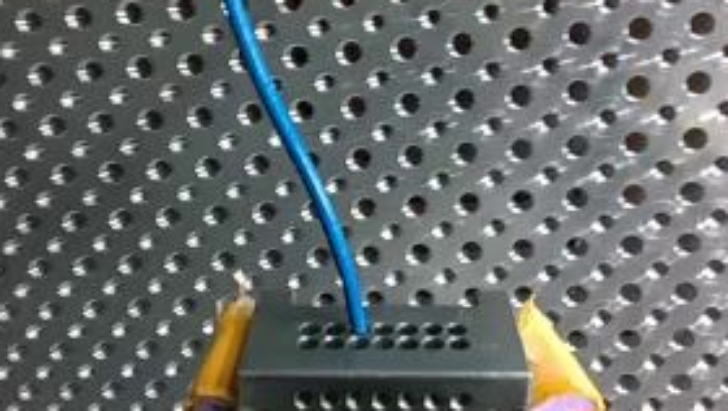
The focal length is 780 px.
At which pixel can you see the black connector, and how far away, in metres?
(383, 344), 0.115 metres

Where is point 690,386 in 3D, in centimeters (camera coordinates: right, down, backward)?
(13.1, 7.2, -31.2)

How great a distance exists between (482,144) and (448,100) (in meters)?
0.02

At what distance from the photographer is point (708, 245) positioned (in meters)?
0.29

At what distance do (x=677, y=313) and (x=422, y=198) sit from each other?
10.8 centimetres

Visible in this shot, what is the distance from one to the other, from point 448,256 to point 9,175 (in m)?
0.18

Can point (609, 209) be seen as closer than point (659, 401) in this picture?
Yes

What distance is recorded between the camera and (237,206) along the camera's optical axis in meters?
0.31

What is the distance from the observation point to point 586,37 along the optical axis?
275 millimetres

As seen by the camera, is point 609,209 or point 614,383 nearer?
point 609,209

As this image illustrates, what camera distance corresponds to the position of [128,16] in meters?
0.29

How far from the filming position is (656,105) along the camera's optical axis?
27.6cm

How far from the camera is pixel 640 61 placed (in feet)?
0.89

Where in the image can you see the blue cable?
(292, 146)

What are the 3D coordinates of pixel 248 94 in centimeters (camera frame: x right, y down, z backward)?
(-4.3, -4.1, -29.4)

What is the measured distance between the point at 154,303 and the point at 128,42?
0.11m

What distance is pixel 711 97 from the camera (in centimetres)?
27.3

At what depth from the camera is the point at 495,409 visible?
10.8 centimetres

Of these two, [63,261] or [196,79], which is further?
[63,261]
